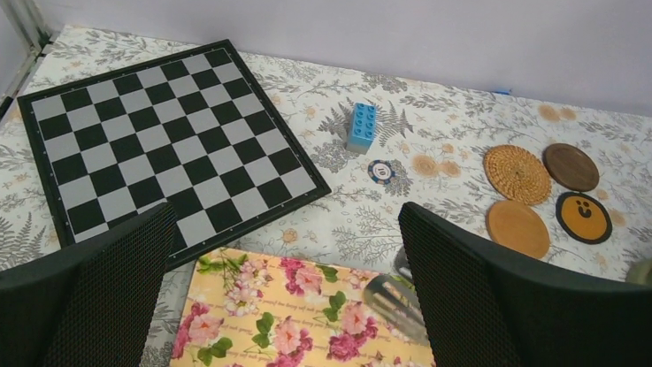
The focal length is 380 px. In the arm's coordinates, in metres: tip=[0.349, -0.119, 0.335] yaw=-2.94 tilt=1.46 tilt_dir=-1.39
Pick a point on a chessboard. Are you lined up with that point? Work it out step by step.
Chessboard: at (164, 130)
Spot straight below the gripper: (247, 335)
Offset right in the picture ~ -0.130 m
Offset up in the picture ~ 0.251 m
Picture right, in the arm's axes = (cos(yaw), sin(yaw)) = (cos(-2.94), sin(-2.94)) = (-0.980, -0.200)
Picture up, in the arm's axes = (-sin(yaw), cos(yaw)) = (0.200, -0.980)
Move = offset right * picture right + offset up * picture up = -0.130 * (-0.980, -0.200) + 0.251 * (0.200, -0.980) = (0.178, -0.220) m
New position = tip + move = (0.349, -0.119) + (0.178, -0.220) = (0.527, -0.339) m
Distance to move = sqrt(0.178**2 + (-0.220)**2) = 0.283 m
Lined up (within 0.02 m)? 0.283 >= 0.02, so no
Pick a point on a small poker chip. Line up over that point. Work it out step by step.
Small poker chip: at (379, 167)
Spot straight below the gripper: (247, 335)
Offset right in the picture ~ 0.178 m
Offset up in the picture ~ 0.230 m
Picture right, in the arm's axes = (cos(yaw), sin(yaw)) = (cos(-2.94), sin(-2.94)) = (-0.980, -0.200)
Picture up, in the arm's axes = (-sin(yaw), cos(yaw)) = (0.200, -0.980)
Move = offset right * picture right + offset up * picture up = 0.178 * (-0.980, -0.200) + 0.230 * (0.200, -0.980) = (-0.128, -0.261) m
New position = tip + move = (0.349, -0.119) + (-0.128, -0.261) = (0.221, -0.380) m
Distance to move = sqrt((-0.128)**2 + (-0.261)**2) = 0.291 m
Lined up before the move (within 0.02 m)? 0.291 >= 0.02, so no
